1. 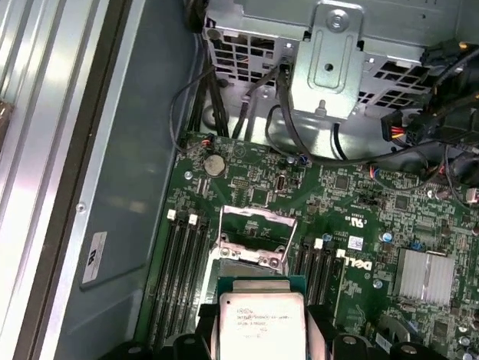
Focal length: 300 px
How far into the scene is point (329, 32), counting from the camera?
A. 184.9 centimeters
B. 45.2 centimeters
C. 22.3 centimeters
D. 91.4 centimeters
C.
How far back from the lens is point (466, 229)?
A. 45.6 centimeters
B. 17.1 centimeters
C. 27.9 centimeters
C.
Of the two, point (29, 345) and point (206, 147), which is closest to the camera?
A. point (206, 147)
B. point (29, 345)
B.
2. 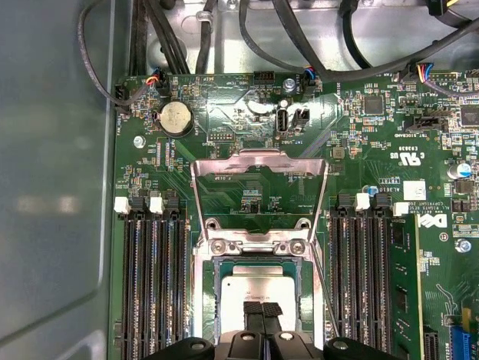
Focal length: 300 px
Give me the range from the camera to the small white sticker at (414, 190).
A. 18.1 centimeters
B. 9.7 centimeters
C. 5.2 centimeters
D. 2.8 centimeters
A.
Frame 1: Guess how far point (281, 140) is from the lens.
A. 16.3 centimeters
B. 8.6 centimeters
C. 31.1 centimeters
C.
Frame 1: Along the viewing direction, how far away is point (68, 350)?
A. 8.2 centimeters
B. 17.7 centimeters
B.
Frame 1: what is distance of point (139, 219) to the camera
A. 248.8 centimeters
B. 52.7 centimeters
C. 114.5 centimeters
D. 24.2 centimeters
D.
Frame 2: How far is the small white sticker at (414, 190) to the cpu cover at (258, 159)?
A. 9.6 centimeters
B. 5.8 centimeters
A.
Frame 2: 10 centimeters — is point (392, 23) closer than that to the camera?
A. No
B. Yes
A.
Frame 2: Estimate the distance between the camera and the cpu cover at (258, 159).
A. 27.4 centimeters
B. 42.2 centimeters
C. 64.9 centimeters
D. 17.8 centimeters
D.
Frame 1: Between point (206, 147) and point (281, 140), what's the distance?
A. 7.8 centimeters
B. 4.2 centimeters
A.
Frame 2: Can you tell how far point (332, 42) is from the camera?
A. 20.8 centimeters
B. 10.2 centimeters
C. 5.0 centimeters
A.
